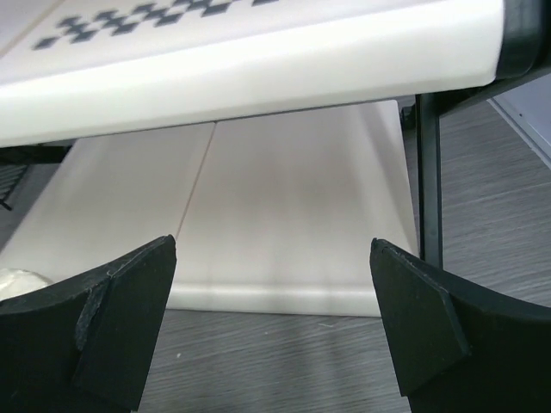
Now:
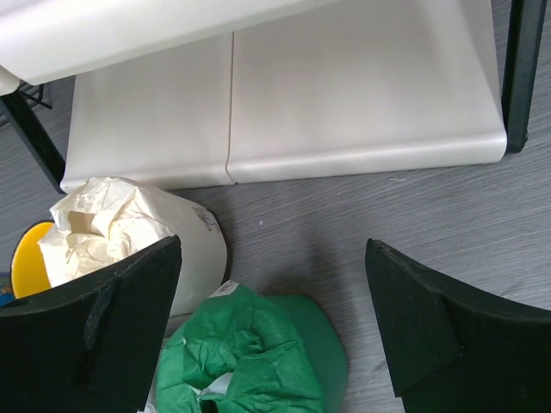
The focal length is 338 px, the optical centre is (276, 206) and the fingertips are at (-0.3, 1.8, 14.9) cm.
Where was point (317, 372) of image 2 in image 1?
out of view
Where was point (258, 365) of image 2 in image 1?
out of view
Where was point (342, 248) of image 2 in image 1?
[259, 397]
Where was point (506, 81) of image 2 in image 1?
[421, 244]
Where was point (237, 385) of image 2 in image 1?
out of view
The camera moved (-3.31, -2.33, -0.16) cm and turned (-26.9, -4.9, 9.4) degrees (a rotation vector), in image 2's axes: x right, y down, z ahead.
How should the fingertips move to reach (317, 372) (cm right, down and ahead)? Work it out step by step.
In image 1: out of view, so can't triangulate
Estimated depth ≈ 19.0 cm
Right of the camera ≈ 2.3 cm
Down from the camera ≈ 9.5 cm
Offset = (right, down, depth) - fingertips = (2.3, 9.5, 19.0) - (-0.3, 1.8, 14.9) = (2.6, 7.7, 4.1) cm
Is that point where the fingertips would close? no
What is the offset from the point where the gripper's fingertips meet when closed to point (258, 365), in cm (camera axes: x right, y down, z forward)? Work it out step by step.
In image 1: out of view, so can't triangulate
Estimated depth ≈ 18.2 cm
Right of the camera = (x - centre x) * depth / focal length = (258 - 276) * 18.2 / 338 = -1.0 cm
Down from the camera = (y - centre y) * depth / focal length = (365 - 206) * 18.2 / 338 = 8.6 cm
Offset = (right, down, depth) - fingertips = (-1.0, 8.6, 18.2) - (-0.3, 1.8, 14.9) = (-0.7, 6.8, 3.3) cm
Is that point where the fingertips would close? no
